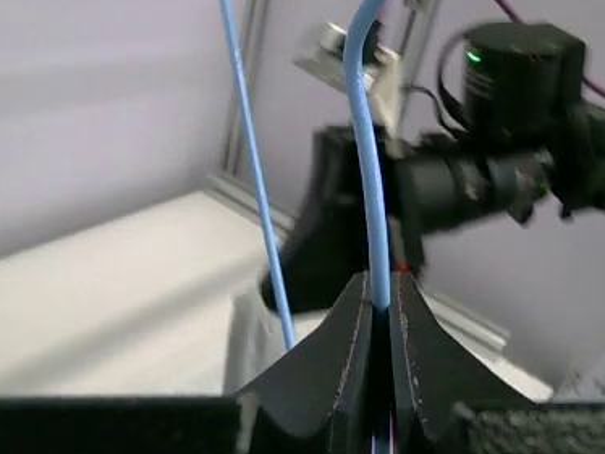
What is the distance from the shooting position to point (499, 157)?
365 mm

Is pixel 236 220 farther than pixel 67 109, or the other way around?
pixel 236 220

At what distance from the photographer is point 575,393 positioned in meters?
0.643

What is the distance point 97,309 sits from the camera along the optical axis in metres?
0.878

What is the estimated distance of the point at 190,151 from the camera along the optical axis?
45.70 inches

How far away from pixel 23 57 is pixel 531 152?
0.691 meters

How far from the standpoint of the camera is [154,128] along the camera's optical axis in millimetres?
1069

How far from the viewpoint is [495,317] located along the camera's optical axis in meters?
0.982

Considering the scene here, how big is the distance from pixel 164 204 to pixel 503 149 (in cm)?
84.0

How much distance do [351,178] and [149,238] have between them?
0.736 meters

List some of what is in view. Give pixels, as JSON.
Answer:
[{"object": "wire", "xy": [372, 172]}]

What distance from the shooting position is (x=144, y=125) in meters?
1.046

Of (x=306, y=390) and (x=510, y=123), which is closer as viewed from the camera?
(x=306, y=390)

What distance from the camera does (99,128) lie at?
0.982 m

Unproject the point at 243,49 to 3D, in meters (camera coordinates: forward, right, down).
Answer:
(1.116, -0.100, -0.308)

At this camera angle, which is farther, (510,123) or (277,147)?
(277,147)

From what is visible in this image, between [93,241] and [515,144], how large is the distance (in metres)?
0.779

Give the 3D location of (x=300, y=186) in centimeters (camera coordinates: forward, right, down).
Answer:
(116.8, -0.2, -7.4)
